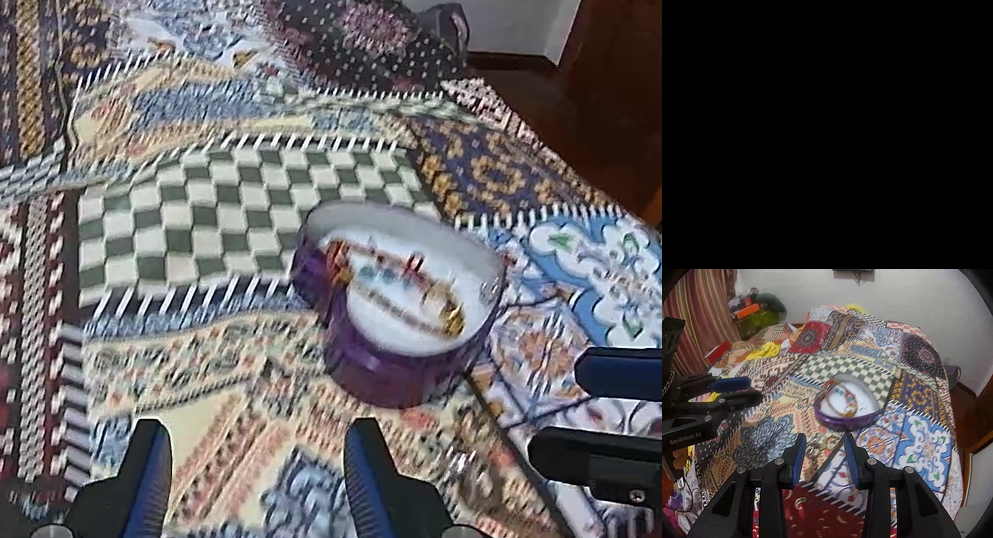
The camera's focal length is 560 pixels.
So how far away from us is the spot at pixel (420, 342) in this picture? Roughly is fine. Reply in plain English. Looks like 8in.
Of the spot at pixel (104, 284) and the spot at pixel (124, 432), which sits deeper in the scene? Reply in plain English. The spot at pixel (104, 284) is further.
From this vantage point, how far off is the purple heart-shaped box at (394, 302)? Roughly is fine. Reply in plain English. Maybe 9in.
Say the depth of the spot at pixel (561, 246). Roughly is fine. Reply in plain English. The depth is 13in.
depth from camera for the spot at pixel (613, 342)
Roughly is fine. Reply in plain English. Roughly 11in from the viewpoint.
